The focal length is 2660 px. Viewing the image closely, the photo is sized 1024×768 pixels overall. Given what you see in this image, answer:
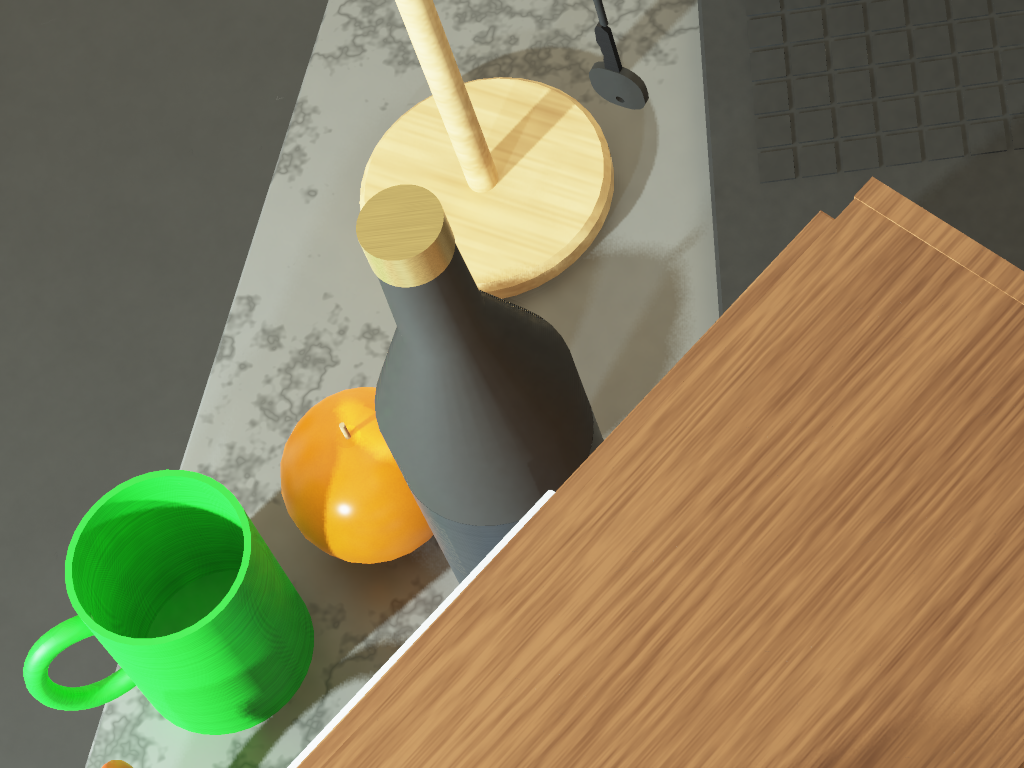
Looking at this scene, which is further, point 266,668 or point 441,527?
point 266,668

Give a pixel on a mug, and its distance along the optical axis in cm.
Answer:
(164, 587), 116.6 cm

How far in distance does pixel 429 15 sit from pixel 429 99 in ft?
0.478

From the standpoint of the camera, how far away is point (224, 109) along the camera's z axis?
7.142ft

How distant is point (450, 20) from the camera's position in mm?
1306

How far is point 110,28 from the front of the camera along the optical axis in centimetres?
224.5

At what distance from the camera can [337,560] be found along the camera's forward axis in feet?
3.841

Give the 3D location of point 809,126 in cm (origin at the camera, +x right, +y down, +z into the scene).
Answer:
(13.6, -11.8, 121.6)

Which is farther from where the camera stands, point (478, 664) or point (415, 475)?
point (415, 475)

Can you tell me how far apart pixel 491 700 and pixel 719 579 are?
0.076 meters

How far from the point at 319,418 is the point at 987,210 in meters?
0.309

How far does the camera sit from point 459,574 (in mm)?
1056

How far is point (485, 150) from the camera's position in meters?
1.213

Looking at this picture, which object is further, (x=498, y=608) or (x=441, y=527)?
(x=441, y=527)

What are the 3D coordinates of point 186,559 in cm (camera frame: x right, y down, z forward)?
(-14.2, 7.6, 116.0)

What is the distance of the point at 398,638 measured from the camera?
1146mm

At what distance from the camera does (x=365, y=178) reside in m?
1.253

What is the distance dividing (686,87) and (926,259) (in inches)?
17.61
